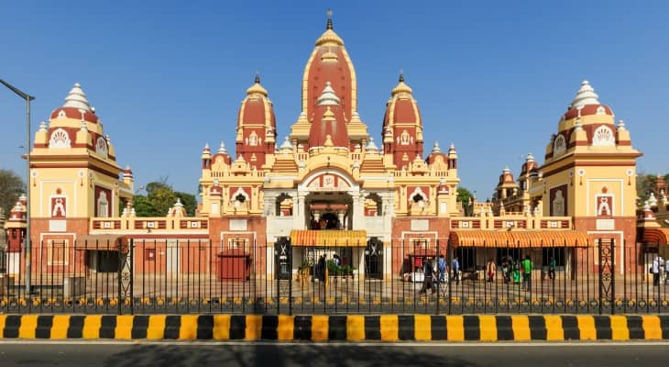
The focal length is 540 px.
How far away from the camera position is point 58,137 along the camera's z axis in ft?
90.3

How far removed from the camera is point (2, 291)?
15461 mm

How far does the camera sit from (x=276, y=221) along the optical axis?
25.3 meters

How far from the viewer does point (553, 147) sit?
29547mm

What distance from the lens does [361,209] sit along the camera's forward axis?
2539 centimetres

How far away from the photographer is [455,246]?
24.1 m

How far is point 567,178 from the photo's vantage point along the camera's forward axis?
89.7 ft

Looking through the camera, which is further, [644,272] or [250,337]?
[644,272]

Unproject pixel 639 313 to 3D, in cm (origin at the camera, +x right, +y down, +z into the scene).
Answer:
(700, 298, 1230)

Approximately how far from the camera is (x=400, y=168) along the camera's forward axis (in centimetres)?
4303

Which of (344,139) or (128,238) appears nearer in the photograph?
(128,238)

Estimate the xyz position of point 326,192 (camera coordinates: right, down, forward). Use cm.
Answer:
(-37, 41, 2542)

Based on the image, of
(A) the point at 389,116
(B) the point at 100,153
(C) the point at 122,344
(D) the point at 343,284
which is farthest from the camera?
(A) the point at 389,116

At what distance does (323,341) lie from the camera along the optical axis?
10.6 meters

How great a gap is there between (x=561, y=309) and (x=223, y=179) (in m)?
30.0

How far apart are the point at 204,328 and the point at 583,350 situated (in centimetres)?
726

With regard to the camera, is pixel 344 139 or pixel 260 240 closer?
pixel 260 240

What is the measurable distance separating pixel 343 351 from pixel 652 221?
872 inches

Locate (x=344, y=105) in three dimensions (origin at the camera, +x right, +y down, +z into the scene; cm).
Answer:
(82, -660, 4569)

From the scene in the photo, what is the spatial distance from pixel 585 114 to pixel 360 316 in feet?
70.0

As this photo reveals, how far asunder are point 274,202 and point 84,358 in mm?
16750

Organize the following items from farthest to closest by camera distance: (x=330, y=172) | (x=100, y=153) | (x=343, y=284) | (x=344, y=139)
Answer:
(x=344, y=139) > (x=100, y=153) > (x=330, y=172) > (x=343, y=284)

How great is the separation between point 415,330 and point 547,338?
264 centimetres
